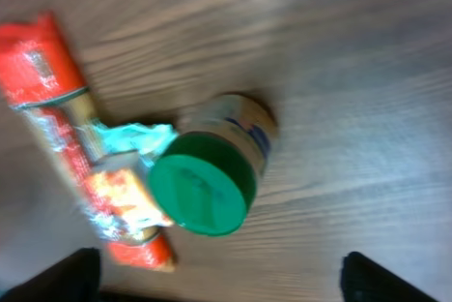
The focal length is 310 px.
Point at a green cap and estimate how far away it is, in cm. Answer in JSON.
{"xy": [200, 177], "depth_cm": 18.0}
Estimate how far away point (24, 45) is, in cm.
24.6
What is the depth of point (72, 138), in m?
0.277
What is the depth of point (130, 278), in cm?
49.3
